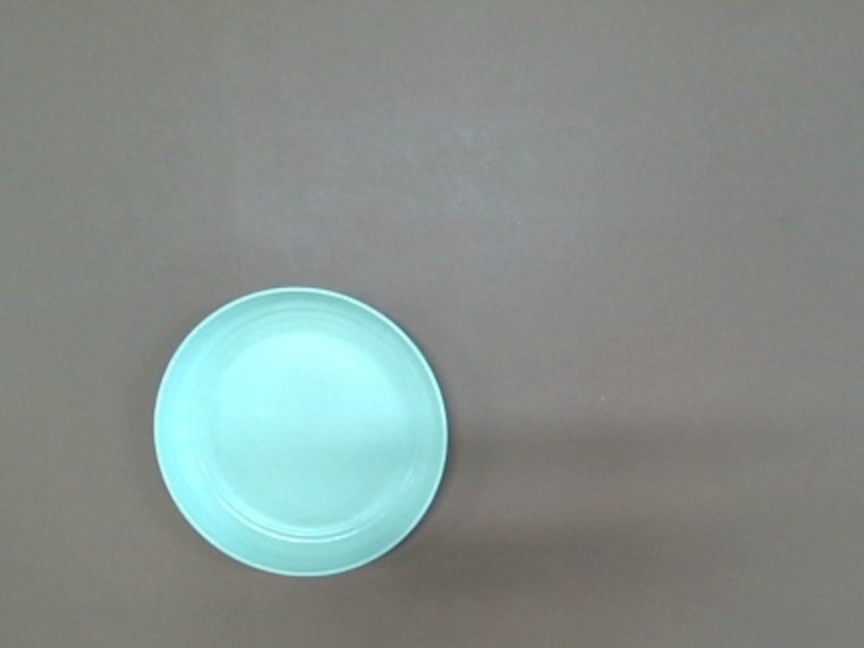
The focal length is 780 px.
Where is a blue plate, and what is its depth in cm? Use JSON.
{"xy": [301, 411], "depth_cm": 53.8}
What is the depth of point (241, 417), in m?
0.540
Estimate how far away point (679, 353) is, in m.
0.532
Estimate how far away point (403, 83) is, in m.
0.507
